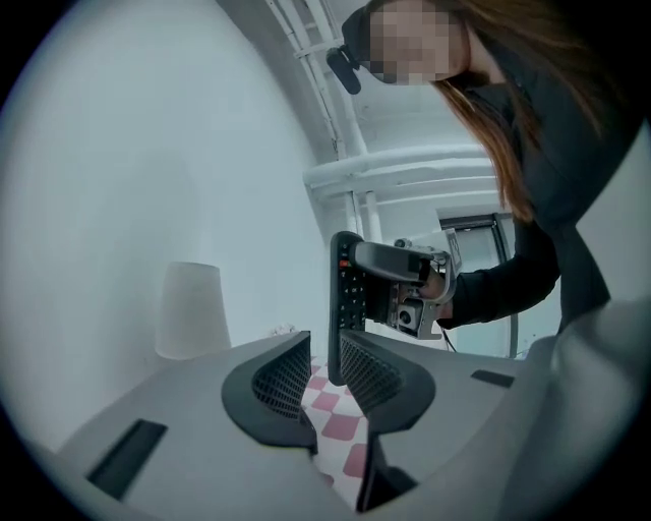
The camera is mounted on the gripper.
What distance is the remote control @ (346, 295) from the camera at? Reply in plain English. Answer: Close to 6.1 inches.
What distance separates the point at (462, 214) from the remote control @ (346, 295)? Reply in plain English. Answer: 76.6 inches or so.
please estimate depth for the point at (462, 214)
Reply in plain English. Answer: Close to 51.5 inches.
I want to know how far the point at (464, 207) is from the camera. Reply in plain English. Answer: 47.1 inches.
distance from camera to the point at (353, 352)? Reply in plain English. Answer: I'd say 3.5 inches.
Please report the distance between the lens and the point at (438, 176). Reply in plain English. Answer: I'd say 40.6 inches.
